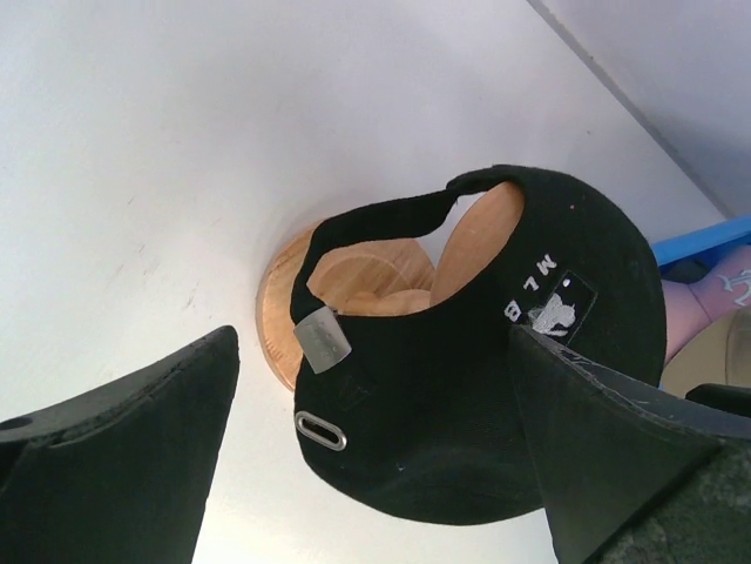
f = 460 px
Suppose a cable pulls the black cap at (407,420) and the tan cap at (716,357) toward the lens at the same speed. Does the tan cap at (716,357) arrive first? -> no
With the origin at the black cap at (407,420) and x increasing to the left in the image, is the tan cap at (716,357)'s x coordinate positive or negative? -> negative
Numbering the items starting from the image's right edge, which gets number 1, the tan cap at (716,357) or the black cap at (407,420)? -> the tan cap
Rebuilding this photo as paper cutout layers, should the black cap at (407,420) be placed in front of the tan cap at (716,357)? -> yes
